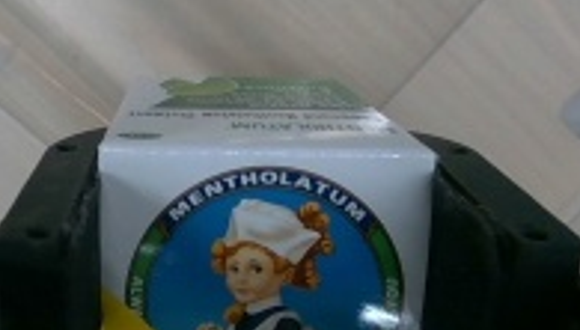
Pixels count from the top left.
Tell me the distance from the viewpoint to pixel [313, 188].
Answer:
8.5 cm.
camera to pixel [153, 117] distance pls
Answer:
9.6 cm.
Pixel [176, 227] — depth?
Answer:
8.3 cm.
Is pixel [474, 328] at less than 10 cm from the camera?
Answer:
Yes.
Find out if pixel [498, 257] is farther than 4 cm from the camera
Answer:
Yes.
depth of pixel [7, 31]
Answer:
17.0 cm.
